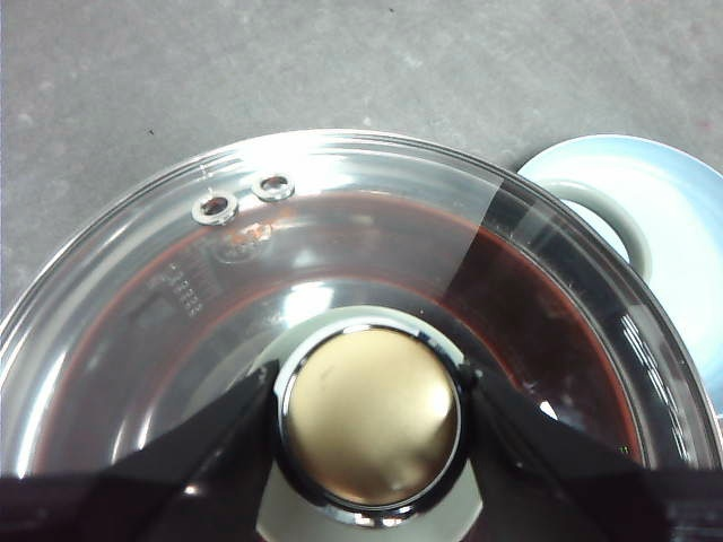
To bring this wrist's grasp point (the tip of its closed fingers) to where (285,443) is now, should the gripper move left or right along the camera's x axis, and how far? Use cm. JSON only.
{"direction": "left", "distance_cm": 1.8}

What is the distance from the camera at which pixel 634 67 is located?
0.44 metres

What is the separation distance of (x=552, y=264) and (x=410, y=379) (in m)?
0.12

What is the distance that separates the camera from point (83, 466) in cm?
18.4

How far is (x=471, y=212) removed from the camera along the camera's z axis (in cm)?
21.2

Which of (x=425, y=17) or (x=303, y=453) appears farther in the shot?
(x=425, y=17)

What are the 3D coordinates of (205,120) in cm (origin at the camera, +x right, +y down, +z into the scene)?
(-12.2, -11.3, 38.2)

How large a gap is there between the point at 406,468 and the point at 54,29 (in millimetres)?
459

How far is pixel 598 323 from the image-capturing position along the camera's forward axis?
0.650 ft

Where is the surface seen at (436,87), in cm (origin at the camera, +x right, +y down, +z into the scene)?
(5.3, -14.9, 41.4)

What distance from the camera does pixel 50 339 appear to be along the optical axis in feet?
0.58

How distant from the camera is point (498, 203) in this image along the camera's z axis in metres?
0.21

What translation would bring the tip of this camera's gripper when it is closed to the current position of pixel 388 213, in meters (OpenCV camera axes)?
(0.007, -0.051, 0.077)

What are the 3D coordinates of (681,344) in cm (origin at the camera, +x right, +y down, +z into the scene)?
(11.2, 2.6, 18.5)

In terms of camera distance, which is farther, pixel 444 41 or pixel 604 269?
pixel 444 41

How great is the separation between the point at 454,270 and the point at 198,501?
153 millimetres

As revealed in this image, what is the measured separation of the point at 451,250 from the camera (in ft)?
0.71

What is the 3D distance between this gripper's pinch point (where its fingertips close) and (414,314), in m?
0.09

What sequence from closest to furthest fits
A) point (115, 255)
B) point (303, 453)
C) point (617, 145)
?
1. point (303, 453)
2. point (115, 255)
3. point (617, 145)

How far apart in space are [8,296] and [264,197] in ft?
0.72

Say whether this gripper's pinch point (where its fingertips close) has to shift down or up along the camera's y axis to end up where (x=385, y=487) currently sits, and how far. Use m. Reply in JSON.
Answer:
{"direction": "down", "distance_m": 0.018}

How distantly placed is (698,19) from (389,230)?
1.468 feet

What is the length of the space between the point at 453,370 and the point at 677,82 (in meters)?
0.44

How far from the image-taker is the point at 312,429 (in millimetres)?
110

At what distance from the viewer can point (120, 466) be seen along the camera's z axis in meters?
0.08

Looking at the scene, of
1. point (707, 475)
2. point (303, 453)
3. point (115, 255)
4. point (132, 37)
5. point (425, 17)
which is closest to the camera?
point (707, 475)

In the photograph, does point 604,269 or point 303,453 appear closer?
point 303,453
